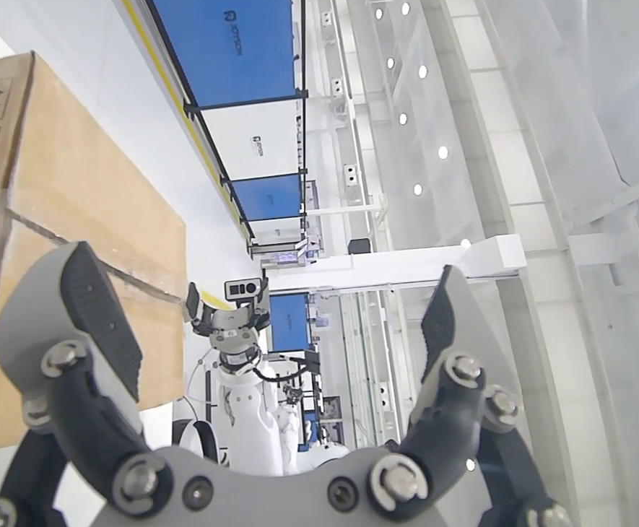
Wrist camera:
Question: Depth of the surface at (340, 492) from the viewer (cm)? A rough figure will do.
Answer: 6 centimeters

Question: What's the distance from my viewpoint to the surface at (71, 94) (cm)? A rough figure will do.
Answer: 23 centimeters

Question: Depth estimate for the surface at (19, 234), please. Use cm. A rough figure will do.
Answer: 18 centimeters

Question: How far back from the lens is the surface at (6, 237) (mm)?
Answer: 167 millimeters

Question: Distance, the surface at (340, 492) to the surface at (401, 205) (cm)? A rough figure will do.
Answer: 762 centimeters

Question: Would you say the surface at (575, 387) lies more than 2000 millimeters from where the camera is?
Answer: yep

